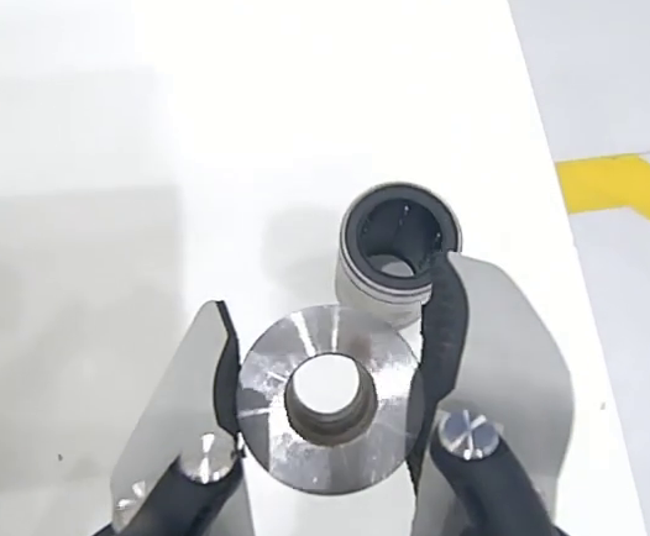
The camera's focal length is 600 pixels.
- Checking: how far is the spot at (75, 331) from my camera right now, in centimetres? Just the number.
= 30.7
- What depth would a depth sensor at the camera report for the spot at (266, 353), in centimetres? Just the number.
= 11.3
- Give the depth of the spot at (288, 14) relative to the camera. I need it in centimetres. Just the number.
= 36.9
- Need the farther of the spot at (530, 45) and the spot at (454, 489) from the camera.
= spot at (530, 45)
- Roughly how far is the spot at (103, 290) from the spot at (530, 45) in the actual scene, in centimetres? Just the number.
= 102.2
